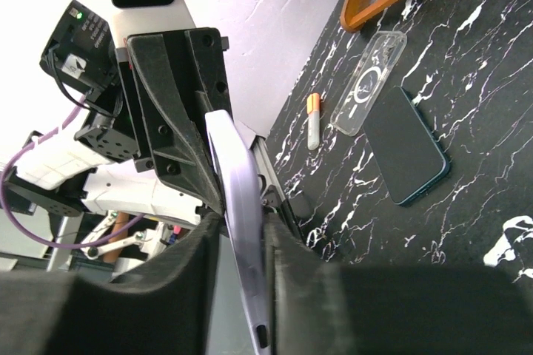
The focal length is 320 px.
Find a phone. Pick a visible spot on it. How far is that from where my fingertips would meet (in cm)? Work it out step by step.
Where the fingertips would meet: pixel (240, 218), depth ≈ 14.9 cm
Phone: pixel (412, 162), depth ≈ 34.0 cm
Ahead = object depth - fingertip depth = 34.0 - 14.9 = 19.1 cm
Right of the fingertips ≈ 17.3 cm
Down from the fingertips ≈ -3.7 cm
Straight-line distance = √(ahead² + right² + down²) = √(19.1² + 17.3² + (-3.7)²) = 26.0 cm
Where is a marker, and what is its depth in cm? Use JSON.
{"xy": [314, 97], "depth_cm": 59.3}
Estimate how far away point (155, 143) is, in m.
0.22
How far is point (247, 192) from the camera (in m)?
0.13
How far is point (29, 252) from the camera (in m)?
2.76
